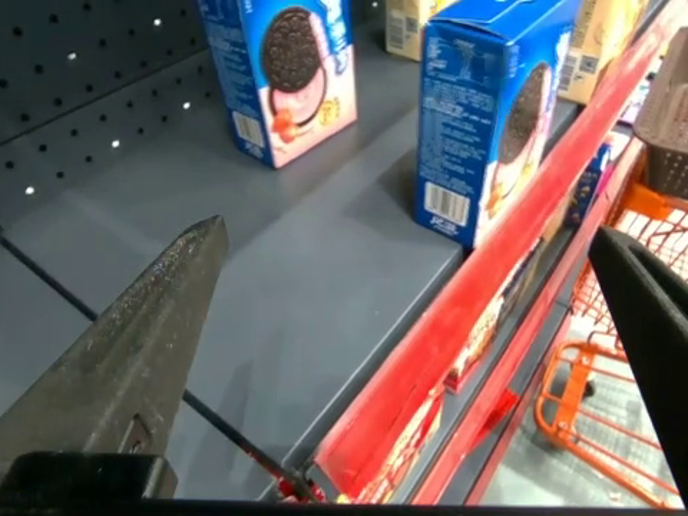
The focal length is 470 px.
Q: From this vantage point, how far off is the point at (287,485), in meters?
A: 0.214 meters
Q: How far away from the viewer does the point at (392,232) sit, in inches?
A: 12.1 inches
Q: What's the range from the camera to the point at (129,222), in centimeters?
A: 32.2 centimeters
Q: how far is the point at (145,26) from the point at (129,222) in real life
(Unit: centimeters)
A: 15.8 centimeters
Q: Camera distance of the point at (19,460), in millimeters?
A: 65 millimeters
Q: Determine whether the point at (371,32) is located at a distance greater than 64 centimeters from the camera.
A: no
